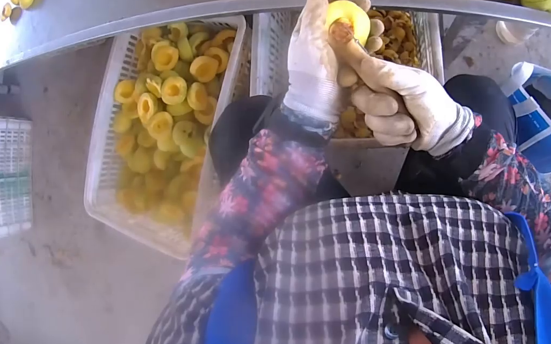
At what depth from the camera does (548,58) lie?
0.619 m

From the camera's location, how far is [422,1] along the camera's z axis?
343 mm

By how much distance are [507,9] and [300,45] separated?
0.903ft

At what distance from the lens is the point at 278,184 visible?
341 mm

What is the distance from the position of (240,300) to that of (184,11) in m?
0.397

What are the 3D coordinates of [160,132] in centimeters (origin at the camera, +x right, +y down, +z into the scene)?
(-25.3, -8.4, 68.7)

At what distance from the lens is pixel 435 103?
0.294 meters

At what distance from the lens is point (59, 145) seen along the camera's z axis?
1.120 m

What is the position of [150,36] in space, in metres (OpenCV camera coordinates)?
(-0.310, -0.323, 0.714)

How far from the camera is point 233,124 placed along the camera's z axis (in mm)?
479

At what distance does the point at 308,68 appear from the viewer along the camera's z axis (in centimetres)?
30.6

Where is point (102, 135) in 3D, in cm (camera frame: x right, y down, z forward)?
(-43.2, -8.7, 73.5)

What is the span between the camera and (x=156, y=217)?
0.786 metres

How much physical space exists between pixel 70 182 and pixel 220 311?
3.896 ft

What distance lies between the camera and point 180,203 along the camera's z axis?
75.7 cm
